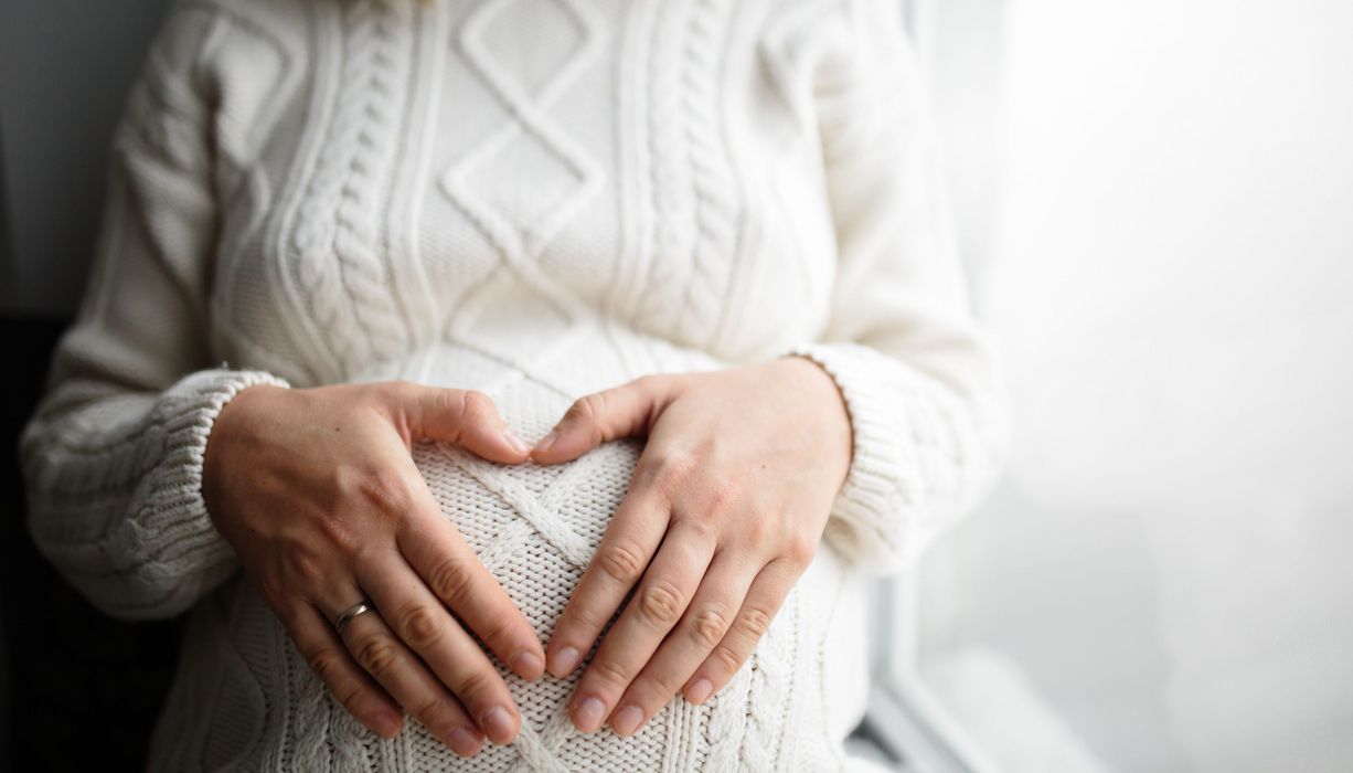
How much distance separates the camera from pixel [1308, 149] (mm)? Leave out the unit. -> 474
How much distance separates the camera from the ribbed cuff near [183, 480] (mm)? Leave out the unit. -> 476
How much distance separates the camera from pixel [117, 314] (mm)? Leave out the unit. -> 579
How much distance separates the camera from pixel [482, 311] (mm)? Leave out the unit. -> 545
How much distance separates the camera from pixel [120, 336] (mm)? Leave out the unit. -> 578
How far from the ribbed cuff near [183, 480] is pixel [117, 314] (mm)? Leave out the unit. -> 145
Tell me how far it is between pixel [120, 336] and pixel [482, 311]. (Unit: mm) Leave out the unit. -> 180
